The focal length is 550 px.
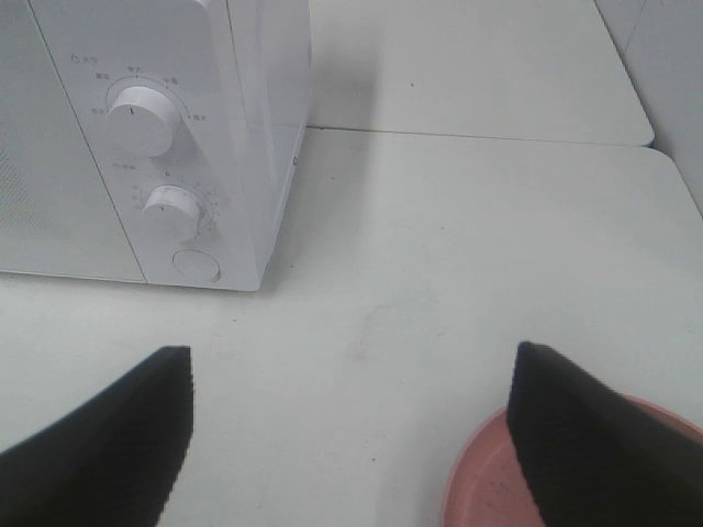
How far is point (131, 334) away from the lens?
43.5 cm

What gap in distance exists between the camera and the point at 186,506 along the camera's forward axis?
1.143 feet

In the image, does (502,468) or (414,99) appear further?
(414,99)

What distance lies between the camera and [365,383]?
40.6 cm

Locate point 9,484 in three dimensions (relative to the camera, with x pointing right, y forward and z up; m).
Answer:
(-0.042, 0.068, -0.030)

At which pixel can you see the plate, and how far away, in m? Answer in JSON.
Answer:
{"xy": [483, 483], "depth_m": 0.354}

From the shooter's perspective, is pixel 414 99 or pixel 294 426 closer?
pixel 294 426

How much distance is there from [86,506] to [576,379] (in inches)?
3.18

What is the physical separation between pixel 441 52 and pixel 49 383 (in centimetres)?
58.9

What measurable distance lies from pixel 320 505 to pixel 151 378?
28.8cm

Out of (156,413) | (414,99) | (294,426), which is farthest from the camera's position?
(414,99)

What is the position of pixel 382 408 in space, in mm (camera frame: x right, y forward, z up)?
(22, 393, -119)

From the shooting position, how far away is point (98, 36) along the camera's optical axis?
292 mm

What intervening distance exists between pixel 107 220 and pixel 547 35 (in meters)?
0.635

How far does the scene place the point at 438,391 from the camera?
0.403m

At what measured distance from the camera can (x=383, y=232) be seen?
1.679ft

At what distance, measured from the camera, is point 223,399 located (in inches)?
15.66

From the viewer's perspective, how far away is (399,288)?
0.467 meters
